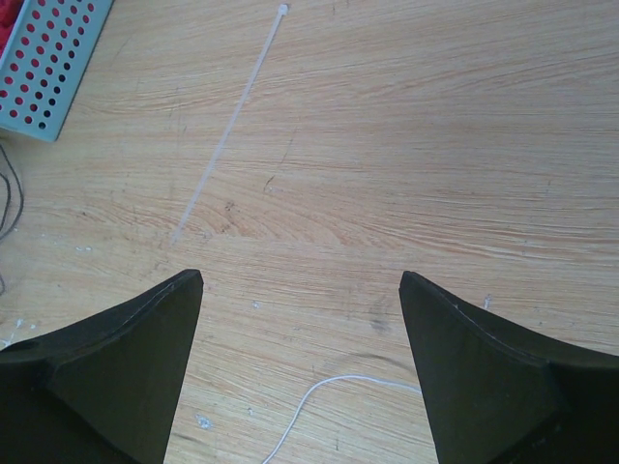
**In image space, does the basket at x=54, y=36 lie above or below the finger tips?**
Above

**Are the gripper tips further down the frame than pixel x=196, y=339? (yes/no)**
No

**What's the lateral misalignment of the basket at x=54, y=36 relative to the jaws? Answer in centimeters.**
28.4 centimetres to the left

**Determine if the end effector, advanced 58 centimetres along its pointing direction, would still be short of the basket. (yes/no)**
No

